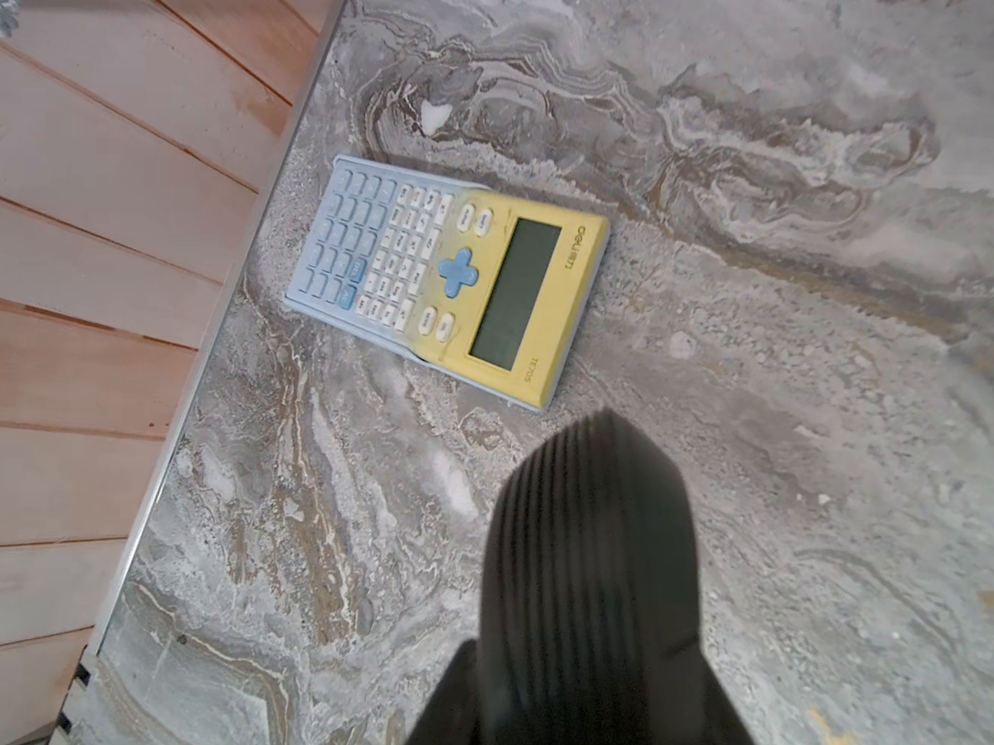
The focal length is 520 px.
Let's figure out how wide the calculator at column 452, row 270 is.
=> It's about 78mm across.
